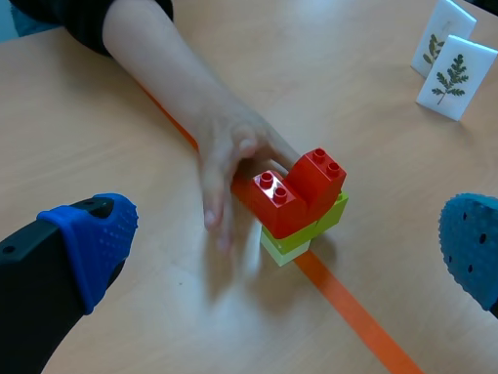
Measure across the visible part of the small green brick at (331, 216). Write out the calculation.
Actual size: about 4.3 cm
Edges: (317, 235), (348, 196)
Apparent size = sqrt((348 - 317)^2 + (235 - 196)^2) = 50 px
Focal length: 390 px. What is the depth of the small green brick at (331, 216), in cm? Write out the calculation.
Depth = focal length * actual size / apparent size = 390 * 4.3 / 50 = 33.5 cm
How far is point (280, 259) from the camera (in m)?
0.317
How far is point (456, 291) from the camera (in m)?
0.323
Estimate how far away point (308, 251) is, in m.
0.337
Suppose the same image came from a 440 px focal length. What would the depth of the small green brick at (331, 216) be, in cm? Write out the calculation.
Depth = focal length * actual size / apparent size = 440 * 4.3 / 50 = 37.8 cm
